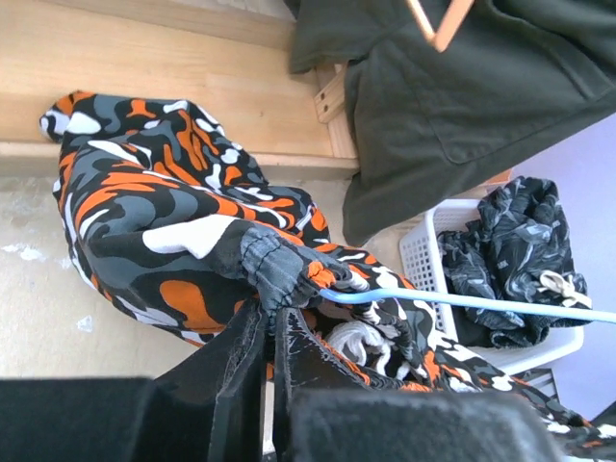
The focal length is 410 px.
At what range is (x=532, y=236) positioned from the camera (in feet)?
2.112

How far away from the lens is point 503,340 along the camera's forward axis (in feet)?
2.210

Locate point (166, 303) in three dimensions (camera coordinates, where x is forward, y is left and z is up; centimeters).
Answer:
(15.8, 5.5, -2.8)

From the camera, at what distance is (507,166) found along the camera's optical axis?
400 millimetres

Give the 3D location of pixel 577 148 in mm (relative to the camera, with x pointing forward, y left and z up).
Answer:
(771, -494, 151)

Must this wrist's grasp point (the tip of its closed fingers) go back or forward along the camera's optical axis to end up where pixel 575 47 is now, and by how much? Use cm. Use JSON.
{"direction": "forward", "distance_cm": 17.9}

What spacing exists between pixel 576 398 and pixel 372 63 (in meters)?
0.735

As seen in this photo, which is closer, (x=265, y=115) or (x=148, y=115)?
(x=148, y=115)

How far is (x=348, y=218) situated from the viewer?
621mm

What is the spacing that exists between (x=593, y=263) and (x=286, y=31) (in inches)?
26.31

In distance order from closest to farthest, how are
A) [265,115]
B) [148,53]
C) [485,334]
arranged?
[148,53] < [265,115] < [485,334]

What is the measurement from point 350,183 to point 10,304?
473 millimetres

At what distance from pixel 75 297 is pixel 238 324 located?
39.1 centimetres

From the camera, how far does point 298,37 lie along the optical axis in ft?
1.962

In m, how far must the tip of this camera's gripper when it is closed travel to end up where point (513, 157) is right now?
0.333

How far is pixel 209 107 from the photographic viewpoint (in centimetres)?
56.4

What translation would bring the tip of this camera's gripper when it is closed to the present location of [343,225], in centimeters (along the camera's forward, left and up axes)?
(49.1, -6.6, 3.4)

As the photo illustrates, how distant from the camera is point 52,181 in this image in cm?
43.9

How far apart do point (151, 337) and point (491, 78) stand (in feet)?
1.425

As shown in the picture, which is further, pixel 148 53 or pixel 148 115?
pixel 148 53

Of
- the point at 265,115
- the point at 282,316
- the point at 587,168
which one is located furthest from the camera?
the point at 587,168

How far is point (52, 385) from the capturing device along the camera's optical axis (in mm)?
33

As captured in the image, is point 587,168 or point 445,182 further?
point 587,168

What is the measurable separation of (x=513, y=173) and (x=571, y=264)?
231 millimetres

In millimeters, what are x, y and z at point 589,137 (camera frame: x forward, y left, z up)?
(752, -504, 168)

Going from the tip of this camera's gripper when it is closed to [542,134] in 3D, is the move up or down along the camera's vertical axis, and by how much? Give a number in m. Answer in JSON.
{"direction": "up", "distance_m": 0.111}

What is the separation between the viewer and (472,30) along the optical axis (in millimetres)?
393
